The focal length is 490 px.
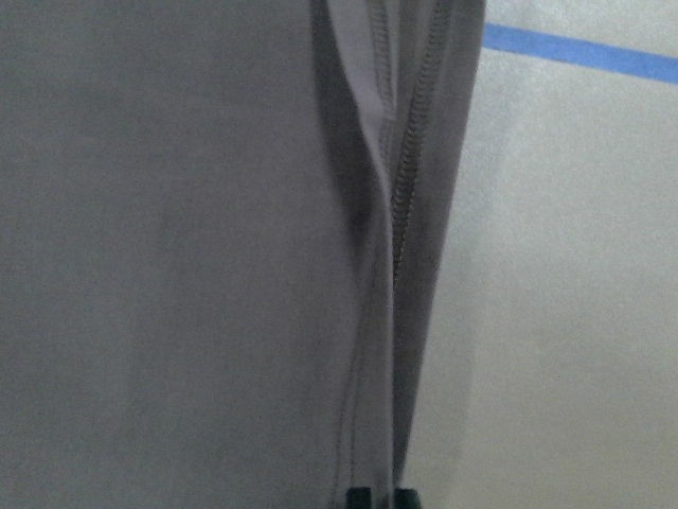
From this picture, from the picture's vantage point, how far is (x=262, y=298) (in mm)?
177

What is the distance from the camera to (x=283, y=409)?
172 mm

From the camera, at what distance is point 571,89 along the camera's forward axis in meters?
0.184

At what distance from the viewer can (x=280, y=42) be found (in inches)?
7.34

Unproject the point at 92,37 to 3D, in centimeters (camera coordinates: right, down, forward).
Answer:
(-9.5, -8.3, 18.8)

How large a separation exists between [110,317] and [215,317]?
0.038 metres

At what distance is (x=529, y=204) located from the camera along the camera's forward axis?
0.591 feet

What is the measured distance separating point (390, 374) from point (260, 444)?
0.052 metres

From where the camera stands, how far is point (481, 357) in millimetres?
175

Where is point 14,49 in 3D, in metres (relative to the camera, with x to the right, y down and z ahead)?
(-0.126, -0.079, 0.189)

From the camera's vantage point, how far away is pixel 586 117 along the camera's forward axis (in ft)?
0.600

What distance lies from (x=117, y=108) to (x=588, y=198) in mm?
179

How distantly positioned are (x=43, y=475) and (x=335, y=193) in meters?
0.144

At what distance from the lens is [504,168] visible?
0.596ft

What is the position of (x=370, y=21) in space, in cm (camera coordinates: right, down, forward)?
(1.1, -8.6, 18.2)

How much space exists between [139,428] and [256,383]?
4.4 centimetres

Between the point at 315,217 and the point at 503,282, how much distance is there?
0.237 feet

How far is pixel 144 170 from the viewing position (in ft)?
0.600
